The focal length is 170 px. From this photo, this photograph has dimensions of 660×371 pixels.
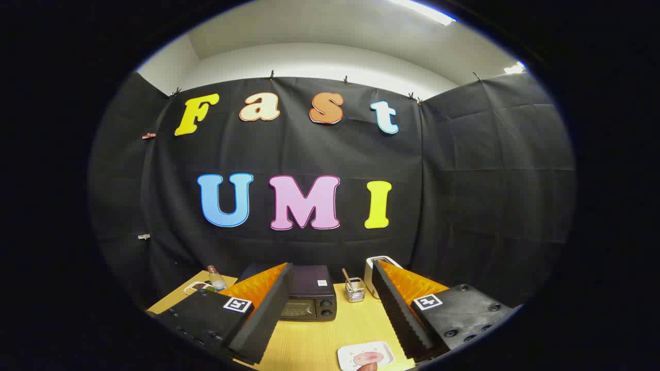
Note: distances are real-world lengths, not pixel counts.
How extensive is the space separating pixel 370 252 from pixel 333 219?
0.33 meters

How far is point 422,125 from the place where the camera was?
1106 millimetres

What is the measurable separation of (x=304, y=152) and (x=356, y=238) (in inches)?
24.21

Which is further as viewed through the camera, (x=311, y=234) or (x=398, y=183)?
(x=398, y=183)

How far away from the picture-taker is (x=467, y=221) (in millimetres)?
736

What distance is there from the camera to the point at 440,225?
3.034 ft

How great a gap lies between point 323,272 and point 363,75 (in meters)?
1.61

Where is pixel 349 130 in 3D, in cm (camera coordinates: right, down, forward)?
(9.0, -42.5, 95.3)

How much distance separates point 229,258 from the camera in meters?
0.73

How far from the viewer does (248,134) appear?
803mm

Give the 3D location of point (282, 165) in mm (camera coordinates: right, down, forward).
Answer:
(-274, -159, 841)

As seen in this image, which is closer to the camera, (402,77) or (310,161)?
(310,161)

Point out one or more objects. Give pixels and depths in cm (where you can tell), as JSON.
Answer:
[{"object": "white toaster", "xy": [368, 277]}, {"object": "white plate", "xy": [356, 352]}, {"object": "small bottle", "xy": [216, 279]}, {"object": "oven", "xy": [309, 302], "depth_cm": 38.4}, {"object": "tray", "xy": [196, 287]}, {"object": "small wire basket", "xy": [355, 291]}]

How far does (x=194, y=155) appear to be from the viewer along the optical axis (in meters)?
0.71

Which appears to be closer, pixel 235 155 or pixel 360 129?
pixel 235 155

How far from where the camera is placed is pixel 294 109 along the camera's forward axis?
0.87 meters

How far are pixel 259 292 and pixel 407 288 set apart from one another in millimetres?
99

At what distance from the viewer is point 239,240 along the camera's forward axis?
2.471ft
